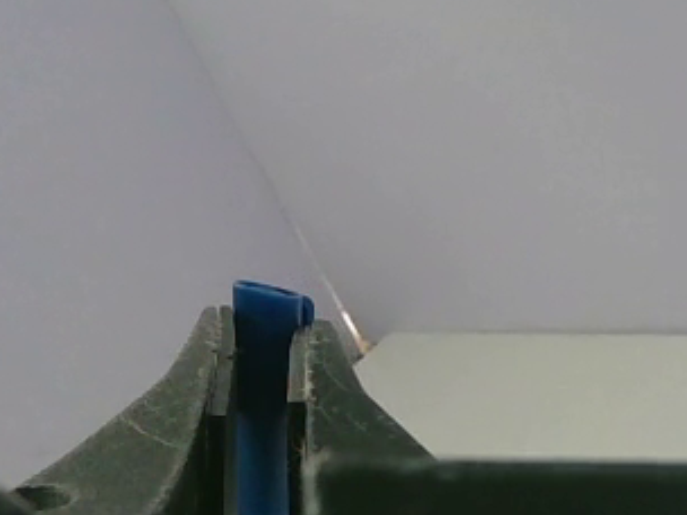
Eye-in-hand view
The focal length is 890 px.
How far off is the spot at [349, 21] from the spot at [188, 10]? In centimetres, please.
22.0 centimeters

What is the distance between the camera and the spot at [491, 227]? In centimetres, please.
88.3 centimeters

Which is more close to camera, the spot at [37, 315] or the spot at [227, 188]?
The spot at [37, 315]

Kindly provide the distance between the spot at [37, 315] and the spot at [227, 188]. In centimetres, please.
26.4 centimeters

Estimate the camera's range to the spot at [168, 86]. In centimetres, please.
95.7 centimeters

Say how much deeper the spot at [188, 10] sits than the spot at [349, 21]. In centimetres, please.
12.6 centimeters

